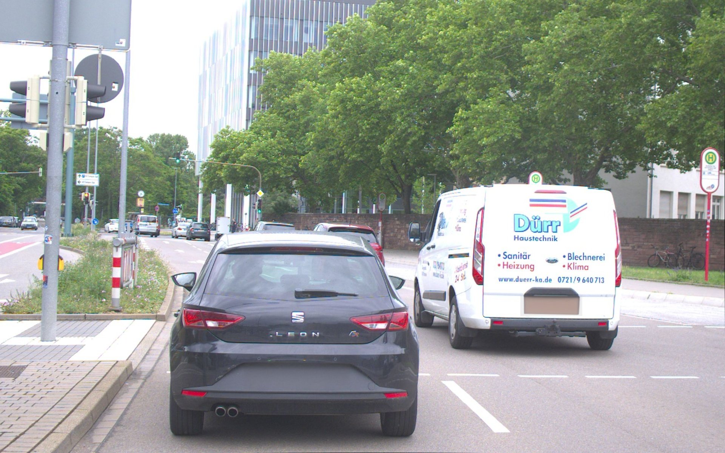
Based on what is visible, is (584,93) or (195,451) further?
(584,93)

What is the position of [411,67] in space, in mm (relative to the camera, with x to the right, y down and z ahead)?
(2630, -7874, 66410)

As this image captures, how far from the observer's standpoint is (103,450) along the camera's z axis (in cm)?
854

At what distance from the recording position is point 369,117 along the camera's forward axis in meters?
69.2

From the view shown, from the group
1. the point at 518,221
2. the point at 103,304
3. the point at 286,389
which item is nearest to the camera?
the point at 286,389

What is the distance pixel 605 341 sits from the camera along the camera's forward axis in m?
15.2

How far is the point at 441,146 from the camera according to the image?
7657 centimetres

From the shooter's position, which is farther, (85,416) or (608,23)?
(608,23)

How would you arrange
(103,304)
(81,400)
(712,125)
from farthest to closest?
1. (712,125)
2. (103,304)
3. (81,400)

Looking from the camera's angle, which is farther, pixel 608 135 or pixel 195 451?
pixel 608 135

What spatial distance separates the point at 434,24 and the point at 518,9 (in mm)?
10420

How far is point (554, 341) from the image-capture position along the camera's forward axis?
47.2 ft

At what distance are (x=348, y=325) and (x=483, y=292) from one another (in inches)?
269

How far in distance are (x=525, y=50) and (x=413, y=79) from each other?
8.32 m

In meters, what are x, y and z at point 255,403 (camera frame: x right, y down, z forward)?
(-0.64, 1.11, 7.96)

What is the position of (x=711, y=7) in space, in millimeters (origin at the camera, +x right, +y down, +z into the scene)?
(15629, -9469, 57548)

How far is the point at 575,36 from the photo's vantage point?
183ft

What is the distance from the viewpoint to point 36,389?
11117 mm

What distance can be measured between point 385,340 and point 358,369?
263 millimetres

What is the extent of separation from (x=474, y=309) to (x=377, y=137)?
54681 mm

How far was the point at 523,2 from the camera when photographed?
2771 inches

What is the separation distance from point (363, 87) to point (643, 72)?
1862cm

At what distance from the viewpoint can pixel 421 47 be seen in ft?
233
